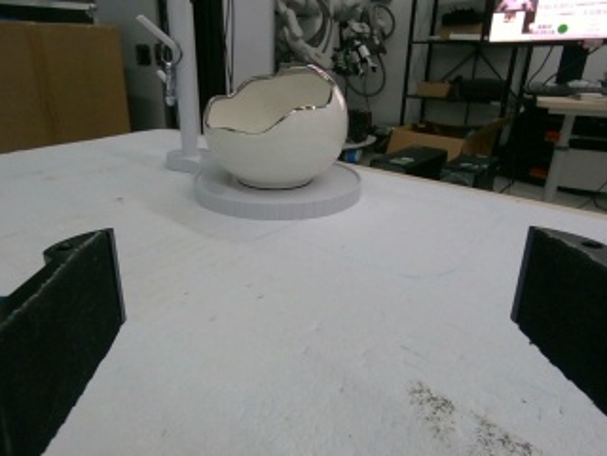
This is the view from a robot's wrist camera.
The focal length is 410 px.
**Pick the farther one: pixel 154,65 or pixel 112,403. Answer in a sentence.**
Of pixel 154,65 and pixel 112,403, the camera is farther from pixel 154,65.

**Distance from camera: which is greater, pixel 496,145 or pixel 243,194? Answer in a sentence.**
Between pixel 496,145 and pixel 243,194, the more distant from the lens is pixel 496,145.

**Is pixel 268,111 less than 0.2 m away from where the picture was taken? Return a boolean.**
false

**Depth check: which is nearer the camera, pixel 494,170 or pixel 129,206? Answer in a sentence.**
Of pixel 494,170 and pixel 129,206, the lower depth value goes to pixel 129,206.

**how far is pixel 154,65 from pixel 129,206 in real life
In meters, please. Answer in a sentence.**
The distance separating pixel 129,206 and pixel 154,65 is roughly 2.220 m.

**From pixel 112,403, how far is pixel 494,170? In meters, please. Answer in a sentence.**
From pixel 112,403 to pixel 494,170 it is 1.940 m.

**I need the actual distance from pixel 496,145 to pixel 268,111, not the on-screen one. In meters, please. Answer in a sentence.**
The distance separating pixel 496,145 and pixel 268,111 is roughly 2.561 m.

